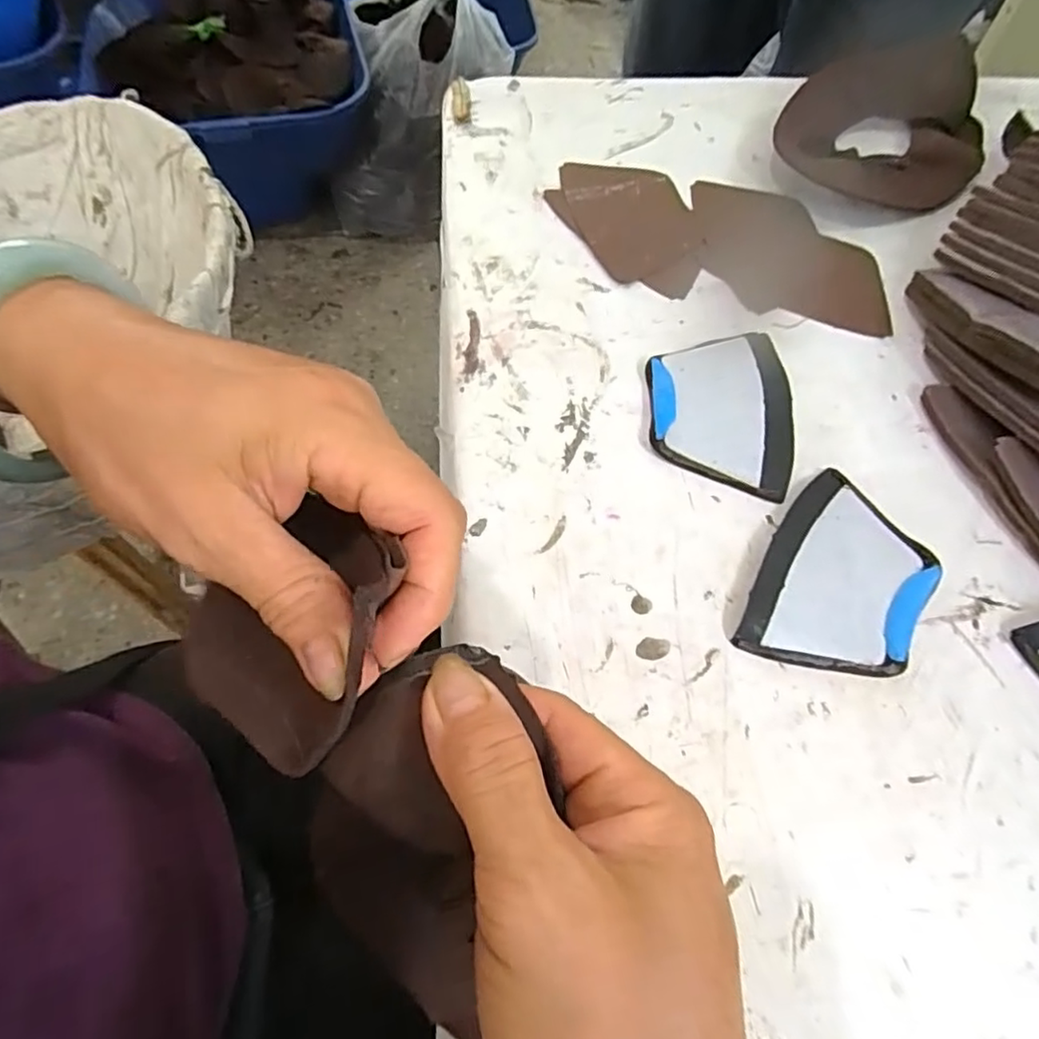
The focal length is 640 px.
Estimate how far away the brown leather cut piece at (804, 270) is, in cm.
40.8
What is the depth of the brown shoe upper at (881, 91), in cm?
44.0
